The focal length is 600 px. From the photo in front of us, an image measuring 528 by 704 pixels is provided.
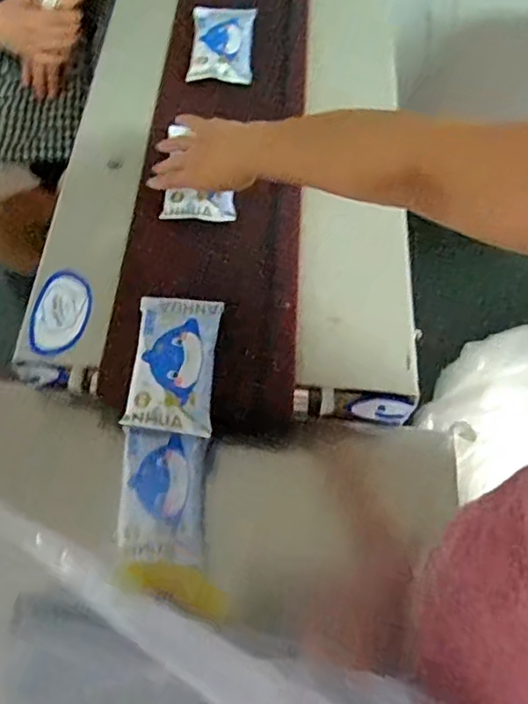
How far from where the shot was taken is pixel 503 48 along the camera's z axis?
4.248ft

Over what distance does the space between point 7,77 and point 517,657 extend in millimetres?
986

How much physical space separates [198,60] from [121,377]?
42.2 centimetres

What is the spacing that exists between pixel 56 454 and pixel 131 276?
25.2cm

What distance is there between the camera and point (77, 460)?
0.769m

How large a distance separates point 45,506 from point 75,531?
0.152ft

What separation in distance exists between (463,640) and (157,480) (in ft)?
0.970

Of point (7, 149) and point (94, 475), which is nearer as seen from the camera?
point (94, 475)

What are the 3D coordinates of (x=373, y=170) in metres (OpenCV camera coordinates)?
(0.078, -0.133, 0.433)

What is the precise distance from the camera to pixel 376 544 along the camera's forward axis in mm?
959

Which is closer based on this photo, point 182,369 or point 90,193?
point 182,369

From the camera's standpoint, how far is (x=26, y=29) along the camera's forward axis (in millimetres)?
827

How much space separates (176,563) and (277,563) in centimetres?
37.5

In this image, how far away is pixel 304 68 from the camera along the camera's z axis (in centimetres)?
102.1

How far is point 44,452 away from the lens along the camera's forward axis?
75.4 cm

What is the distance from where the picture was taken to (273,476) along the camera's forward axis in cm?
96.0

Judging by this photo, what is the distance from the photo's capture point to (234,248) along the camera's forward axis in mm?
693

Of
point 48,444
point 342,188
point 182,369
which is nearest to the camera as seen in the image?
point 342,188

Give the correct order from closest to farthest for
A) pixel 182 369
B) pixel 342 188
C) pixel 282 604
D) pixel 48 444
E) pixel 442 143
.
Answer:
1. pixel 442 143
2. pixel 342 188
3. pixel 182 369
4. pixel 48 444
5. pixel 282 604

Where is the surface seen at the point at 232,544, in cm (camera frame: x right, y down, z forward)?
(-5.2, 27.1, 91.3)

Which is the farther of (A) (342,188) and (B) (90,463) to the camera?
(B) (90,463)

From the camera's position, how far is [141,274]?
692mm

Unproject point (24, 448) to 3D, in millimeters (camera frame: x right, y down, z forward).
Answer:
(-302, 118, 744)
